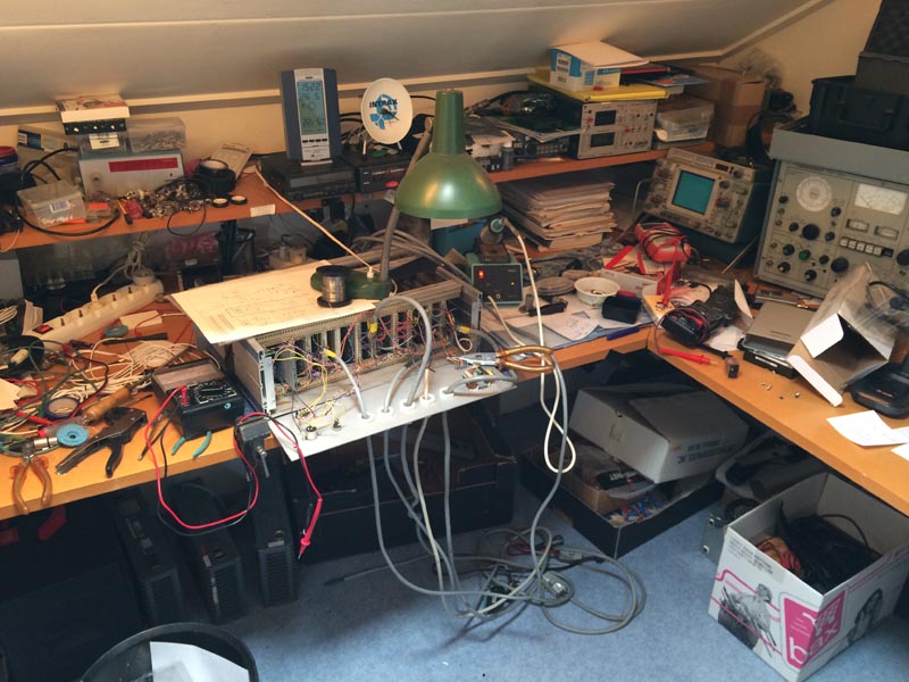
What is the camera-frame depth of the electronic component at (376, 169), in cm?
192.2
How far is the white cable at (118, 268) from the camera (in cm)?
172.8
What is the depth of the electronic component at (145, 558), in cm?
193.5
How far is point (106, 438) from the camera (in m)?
1.271
